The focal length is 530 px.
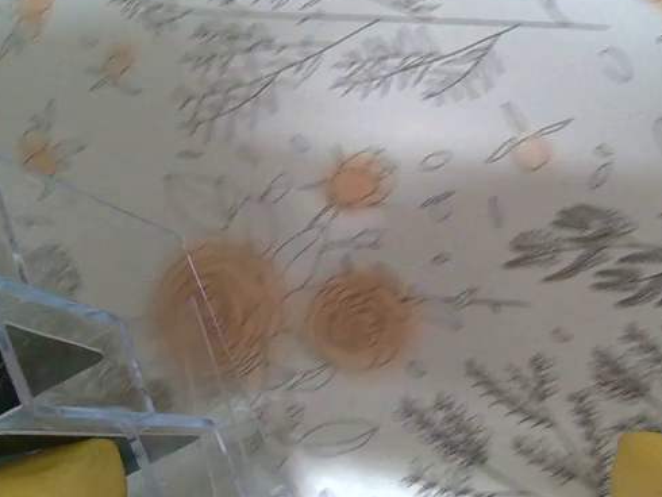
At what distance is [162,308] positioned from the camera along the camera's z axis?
155 millimetres

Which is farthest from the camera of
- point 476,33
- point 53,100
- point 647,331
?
point 53,100

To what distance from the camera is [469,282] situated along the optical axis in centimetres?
13.7

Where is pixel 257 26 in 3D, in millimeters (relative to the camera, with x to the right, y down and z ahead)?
(-23, -69, 167)

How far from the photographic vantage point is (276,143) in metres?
0.157

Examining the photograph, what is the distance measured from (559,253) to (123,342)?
12.4cm

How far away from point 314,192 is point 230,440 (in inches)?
2.84

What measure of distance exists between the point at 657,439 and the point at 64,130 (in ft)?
0.595

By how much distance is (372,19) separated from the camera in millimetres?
158

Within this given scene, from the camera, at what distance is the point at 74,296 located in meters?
0.161

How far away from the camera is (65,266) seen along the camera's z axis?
16.4 cm

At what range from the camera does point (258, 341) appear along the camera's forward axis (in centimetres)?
14.7

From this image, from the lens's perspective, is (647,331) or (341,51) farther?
(341,51)

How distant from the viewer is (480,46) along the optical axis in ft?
0.489

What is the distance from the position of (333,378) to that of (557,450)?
0.059 m

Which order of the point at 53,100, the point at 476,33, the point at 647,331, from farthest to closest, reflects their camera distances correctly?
1. the point at 53,100
2. the point at 476,33
3. the point at 647,331

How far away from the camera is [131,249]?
0.161m

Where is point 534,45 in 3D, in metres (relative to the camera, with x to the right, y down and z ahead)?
(0.057, -0.057, 0.146)

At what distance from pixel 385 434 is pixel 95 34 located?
0.516 ft

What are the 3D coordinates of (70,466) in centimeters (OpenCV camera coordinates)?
(-3.9, 3.3, 8.0)

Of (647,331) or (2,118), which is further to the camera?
(2,118)

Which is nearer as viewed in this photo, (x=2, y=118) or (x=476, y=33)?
(x=476, y=33)

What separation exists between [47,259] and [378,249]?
102 mm
